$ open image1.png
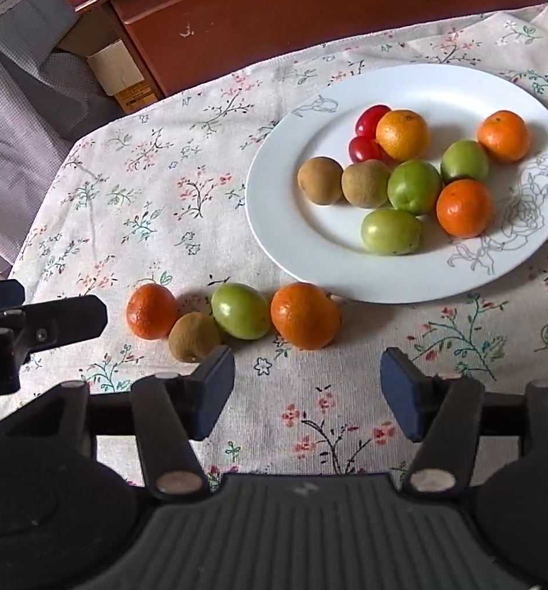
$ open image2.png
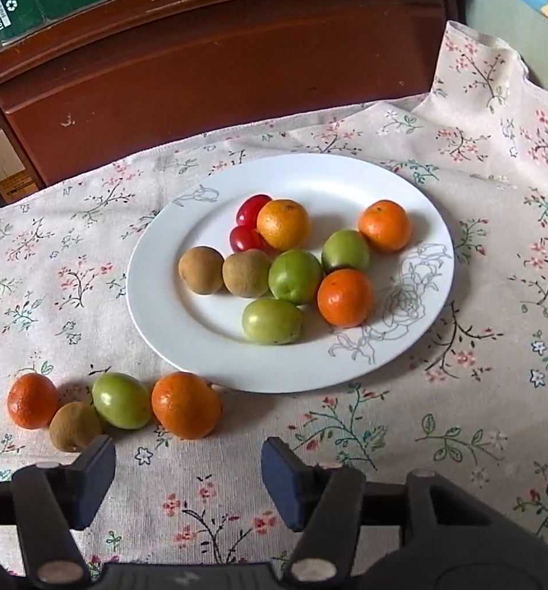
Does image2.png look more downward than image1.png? no
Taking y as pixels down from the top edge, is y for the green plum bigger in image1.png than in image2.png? no
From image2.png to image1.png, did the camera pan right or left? left
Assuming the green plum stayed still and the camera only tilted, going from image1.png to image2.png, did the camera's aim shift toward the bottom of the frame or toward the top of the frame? toward the top of the frame
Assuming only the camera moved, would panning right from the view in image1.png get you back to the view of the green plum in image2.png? yes
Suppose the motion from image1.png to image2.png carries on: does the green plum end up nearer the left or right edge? left
